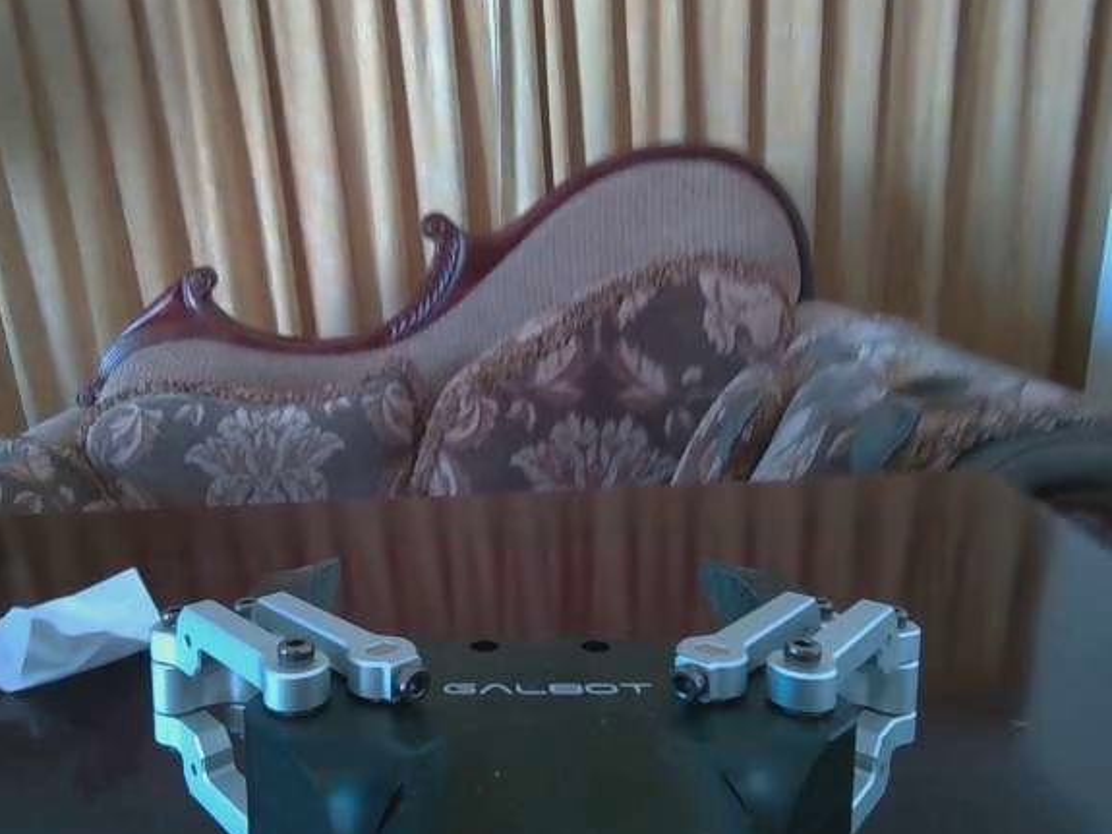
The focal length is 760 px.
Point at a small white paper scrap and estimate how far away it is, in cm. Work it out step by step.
Position in the image: (60, 624)
Edge pixels: (48, 602), (73, 673)
Size in the image = sqrt((73 - 48)^2 + (673 - 602)^2) = 75 px
Real size: about 3.9 cm
Depth = focal length * real size / size in the image = 760 * 3.9 / 75 = 39.5 cm
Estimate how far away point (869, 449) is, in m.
0.859
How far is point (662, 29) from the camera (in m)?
2.067
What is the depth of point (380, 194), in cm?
219.2
